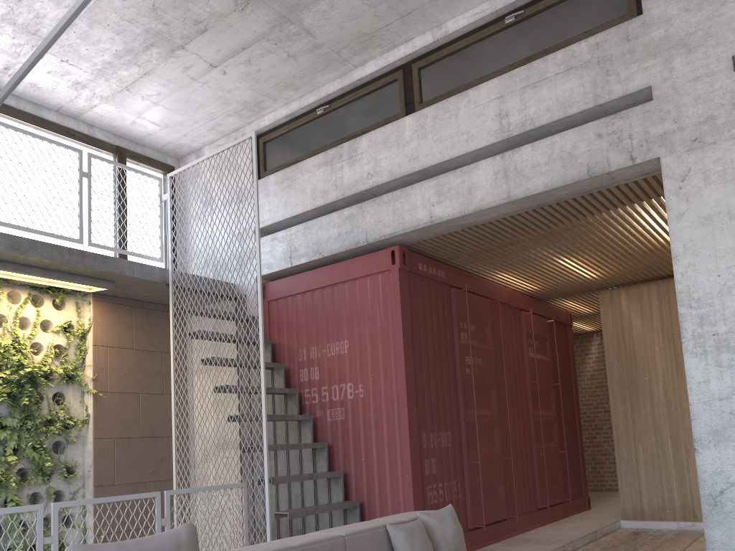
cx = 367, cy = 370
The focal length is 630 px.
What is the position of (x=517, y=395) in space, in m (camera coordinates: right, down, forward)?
(1.94, 0.33, 8.10)

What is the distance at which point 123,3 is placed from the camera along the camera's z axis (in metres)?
5.37

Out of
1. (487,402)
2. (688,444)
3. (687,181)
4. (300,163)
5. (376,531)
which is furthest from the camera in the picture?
(688,444)

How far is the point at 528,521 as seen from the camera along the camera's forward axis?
7843mm

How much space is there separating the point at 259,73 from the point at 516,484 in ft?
18.0

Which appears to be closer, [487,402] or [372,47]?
[372,47]

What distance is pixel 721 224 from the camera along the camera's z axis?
4.36 metres

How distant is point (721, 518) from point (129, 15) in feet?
20.4

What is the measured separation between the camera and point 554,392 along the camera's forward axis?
9011 millimetres

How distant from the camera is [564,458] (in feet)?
30.0

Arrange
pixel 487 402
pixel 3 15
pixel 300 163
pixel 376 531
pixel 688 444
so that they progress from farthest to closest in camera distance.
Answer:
1. pixel 688 444
2. pixel 487 402
3. pixel 300 163
4. pixel 3 15
5. pixel 376 531

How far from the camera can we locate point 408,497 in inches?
232

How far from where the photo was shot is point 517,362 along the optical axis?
8.19m

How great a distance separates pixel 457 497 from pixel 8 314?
16.1ft

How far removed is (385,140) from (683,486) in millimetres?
5598

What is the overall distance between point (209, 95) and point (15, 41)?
184 cm

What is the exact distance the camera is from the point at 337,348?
21.5 ft

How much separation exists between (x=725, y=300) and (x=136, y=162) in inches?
261

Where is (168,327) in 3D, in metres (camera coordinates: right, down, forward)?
(-2.40, -0.51, 7.57)

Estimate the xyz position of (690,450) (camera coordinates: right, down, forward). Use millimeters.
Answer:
(4051, 1004, 7904)

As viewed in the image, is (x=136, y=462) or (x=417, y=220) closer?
(x=417, y=220)

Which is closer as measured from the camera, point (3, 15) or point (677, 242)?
point (677, 242)

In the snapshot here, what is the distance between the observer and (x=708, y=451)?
432 cm
